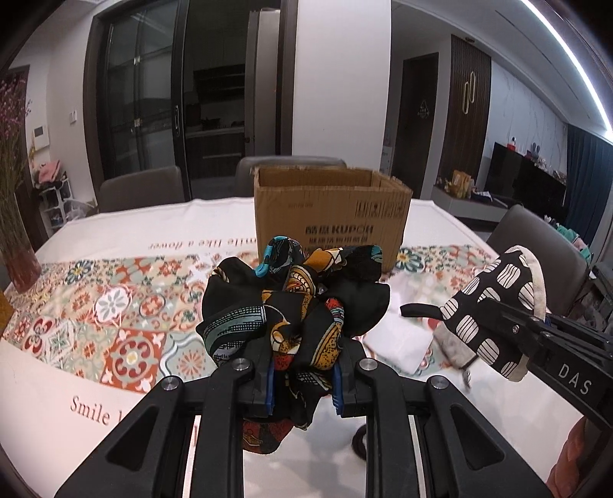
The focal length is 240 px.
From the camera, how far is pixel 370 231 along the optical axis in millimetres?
343

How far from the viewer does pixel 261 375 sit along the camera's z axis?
2.89 inches

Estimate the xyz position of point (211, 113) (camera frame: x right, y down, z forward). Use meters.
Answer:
(-1.420, -2.261, 2.898)

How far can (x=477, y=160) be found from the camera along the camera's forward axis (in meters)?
2.105

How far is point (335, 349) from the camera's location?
8.7 centimetres

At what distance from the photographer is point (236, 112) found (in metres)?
2.911

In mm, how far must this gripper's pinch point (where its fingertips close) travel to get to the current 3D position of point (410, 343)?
215

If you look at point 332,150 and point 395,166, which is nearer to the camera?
point 332,150

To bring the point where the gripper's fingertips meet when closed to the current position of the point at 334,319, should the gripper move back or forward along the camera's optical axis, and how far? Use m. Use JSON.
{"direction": "back", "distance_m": 0.035}

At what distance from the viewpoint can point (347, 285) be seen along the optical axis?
0.120 meters

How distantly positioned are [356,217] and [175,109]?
152.8 cm

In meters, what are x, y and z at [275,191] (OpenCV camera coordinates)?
(-0.036, -0.087, 0.287)

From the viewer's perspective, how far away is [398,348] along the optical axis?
0.885 ft

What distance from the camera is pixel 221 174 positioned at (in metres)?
3.153

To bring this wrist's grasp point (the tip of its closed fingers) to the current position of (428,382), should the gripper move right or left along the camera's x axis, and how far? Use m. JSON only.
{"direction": "right", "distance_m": 0.043}

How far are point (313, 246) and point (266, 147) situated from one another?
1.371m

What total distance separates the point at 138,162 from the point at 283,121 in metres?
1.107

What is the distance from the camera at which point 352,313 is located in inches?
4.27

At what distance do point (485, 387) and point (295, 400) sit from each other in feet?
0.966

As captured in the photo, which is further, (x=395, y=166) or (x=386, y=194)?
(x=395, y=166)

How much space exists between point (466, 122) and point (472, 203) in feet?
3.119

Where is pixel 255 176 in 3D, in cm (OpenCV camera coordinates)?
(-7.4, -12.7, 33.7)

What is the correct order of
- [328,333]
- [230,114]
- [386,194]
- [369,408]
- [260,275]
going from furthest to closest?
[230,114], [386,194], [260,275], [328,333], [369,408]

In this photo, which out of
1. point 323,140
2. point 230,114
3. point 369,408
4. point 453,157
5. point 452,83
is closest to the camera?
point 369,408

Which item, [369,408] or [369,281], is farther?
[369,281]

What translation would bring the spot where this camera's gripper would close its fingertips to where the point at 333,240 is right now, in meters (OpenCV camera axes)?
(0.044, -0.064, 0.212)

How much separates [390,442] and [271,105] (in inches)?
63.80
